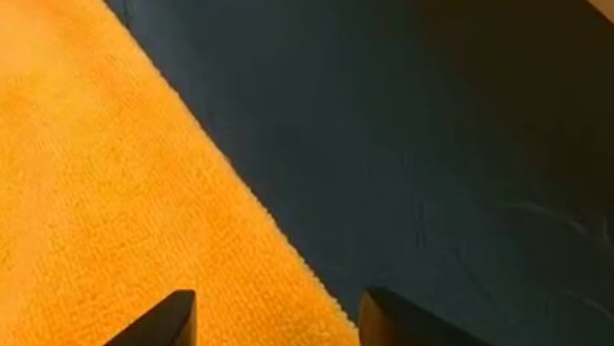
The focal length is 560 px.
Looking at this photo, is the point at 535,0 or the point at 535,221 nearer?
the point at 535,221

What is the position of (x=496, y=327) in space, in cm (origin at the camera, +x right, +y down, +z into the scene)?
(4.0, 3.4, 12.5)

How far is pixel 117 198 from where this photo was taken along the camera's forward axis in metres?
0.153

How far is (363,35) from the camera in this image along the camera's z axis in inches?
7.11

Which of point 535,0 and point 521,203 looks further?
point 535,0

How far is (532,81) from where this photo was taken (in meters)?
0.163

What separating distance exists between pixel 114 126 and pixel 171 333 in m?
0.106

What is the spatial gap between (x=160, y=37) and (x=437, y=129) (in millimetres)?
99

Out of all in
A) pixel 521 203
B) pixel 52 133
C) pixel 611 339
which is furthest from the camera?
pixel 52 133

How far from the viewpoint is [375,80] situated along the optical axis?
0.557 feet

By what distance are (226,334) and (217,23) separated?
110 millimetres

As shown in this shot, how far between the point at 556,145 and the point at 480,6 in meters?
0.055

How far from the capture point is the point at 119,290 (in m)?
0.137

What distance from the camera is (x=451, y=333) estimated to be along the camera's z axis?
8.5 cm

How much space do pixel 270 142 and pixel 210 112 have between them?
0.076 ft

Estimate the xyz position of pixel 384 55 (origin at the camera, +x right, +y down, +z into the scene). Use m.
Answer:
(0.022, -0.035, 0.175)

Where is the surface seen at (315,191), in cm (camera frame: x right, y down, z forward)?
(0.2, 0.5, 14.9)

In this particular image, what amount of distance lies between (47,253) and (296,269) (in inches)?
2.76

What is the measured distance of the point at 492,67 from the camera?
168mm

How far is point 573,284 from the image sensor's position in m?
0.130

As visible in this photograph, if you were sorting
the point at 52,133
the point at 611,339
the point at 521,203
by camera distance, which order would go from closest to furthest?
the point at 611,339
the point at 521,203
the point at 52,133

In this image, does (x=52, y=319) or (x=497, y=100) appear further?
(x=497, y=100)

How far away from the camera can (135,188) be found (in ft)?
0.509
